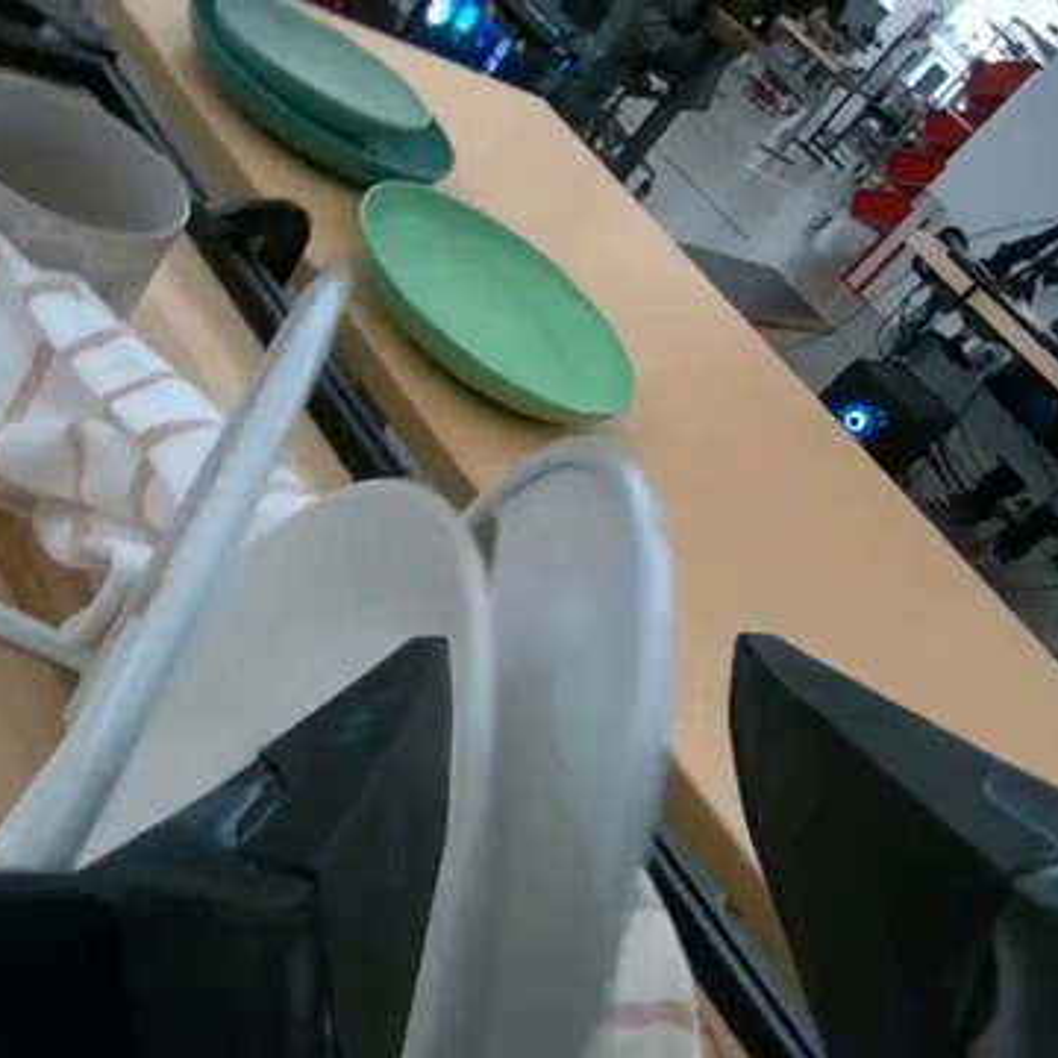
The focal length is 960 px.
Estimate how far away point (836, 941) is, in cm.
8.4
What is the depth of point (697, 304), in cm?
112.7
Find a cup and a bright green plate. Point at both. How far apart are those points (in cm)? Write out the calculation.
Cup: pixel (42, 166), depth ~ 42.3 cm
Bright green plate: pixel (480, 295), depth ~ 74.8 cm
Difference in the image plane ~ 19.1 cm
Depth difference = 74.8 - 42.3 = 32.5 cm
Distance = sqrt(difference in the image plane**2 + depth difference**2) = sqrt(19.1**2 + 32.5**2) = 37.7 cm
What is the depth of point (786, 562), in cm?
78.5
